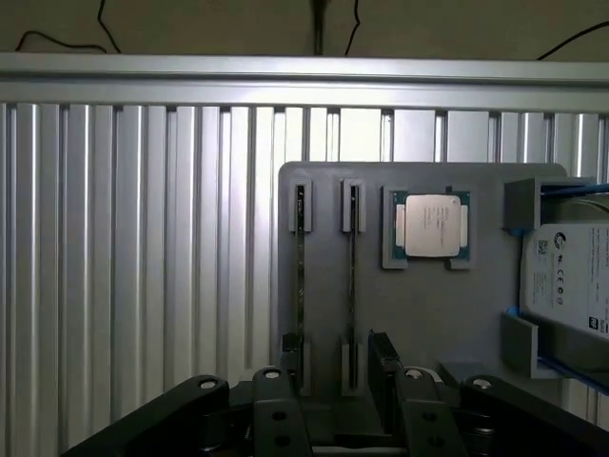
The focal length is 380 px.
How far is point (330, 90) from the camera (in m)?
0.275
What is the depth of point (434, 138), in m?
0.273
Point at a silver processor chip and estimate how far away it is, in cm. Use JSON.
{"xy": [432, 216], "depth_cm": 25.3}
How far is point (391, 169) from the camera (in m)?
0.267
